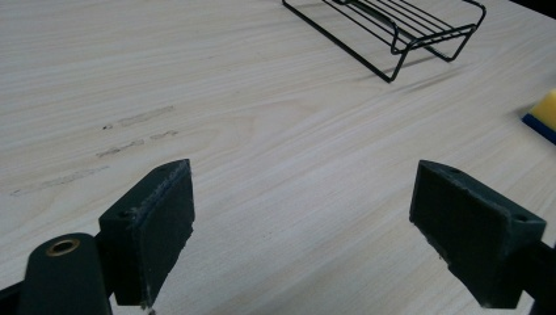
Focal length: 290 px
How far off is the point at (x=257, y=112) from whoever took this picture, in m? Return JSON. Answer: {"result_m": 0.230}
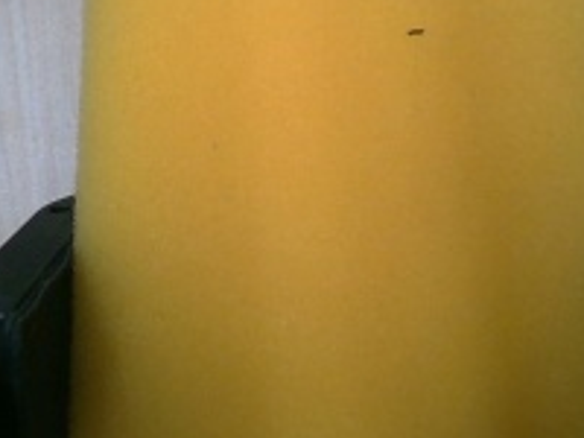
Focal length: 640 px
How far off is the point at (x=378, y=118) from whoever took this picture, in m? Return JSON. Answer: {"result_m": 0.076}
